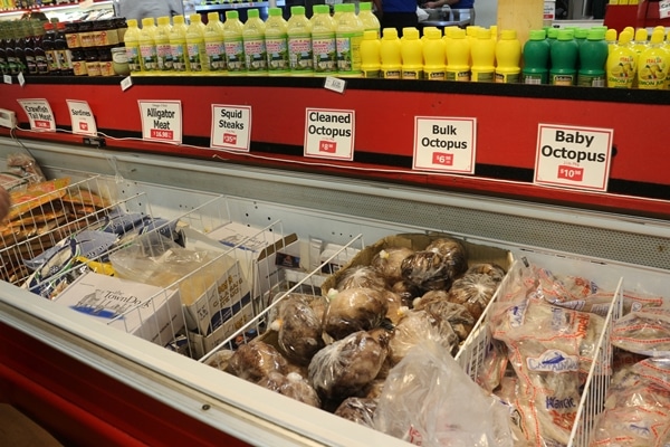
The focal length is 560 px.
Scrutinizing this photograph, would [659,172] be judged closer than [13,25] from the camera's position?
Yes

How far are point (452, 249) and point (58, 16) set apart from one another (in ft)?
23.0

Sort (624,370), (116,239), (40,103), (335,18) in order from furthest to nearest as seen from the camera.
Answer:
1. (40,103)
2. (116,239)
3. (335,18)
4. (624,370)

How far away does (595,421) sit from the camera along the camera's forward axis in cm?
119

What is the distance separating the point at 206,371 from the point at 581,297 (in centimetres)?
97

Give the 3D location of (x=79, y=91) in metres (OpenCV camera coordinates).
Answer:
(-1.14, -0.59, 2.49)

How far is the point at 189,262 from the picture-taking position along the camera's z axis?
1.88 meters

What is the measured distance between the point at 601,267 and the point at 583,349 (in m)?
0.32

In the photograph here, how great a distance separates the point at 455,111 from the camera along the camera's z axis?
1523mm

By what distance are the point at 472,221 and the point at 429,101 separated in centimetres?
38

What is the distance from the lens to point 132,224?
2.18m

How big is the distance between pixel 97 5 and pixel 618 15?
17.7ft

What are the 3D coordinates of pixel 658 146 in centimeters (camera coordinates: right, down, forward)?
(73, -17, 126)

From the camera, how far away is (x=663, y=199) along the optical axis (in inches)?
51.0

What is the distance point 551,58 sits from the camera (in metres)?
1.39

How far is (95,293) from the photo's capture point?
5.33 ft

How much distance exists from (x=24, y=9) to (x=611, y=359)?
7549 mm

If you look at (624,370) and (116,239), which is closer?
(624,370)

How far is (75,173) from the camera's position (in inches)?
108

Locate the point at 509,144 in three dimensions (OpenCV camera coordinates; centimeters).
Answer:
(46, -21, 147)

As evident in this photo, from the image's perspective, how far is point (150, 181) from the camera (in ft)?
8.05

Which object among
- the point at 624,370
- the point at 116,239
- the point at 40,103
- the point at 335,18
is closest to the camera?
the point at 624,370

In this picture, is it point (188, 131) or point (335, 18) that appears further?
point (188, 131)
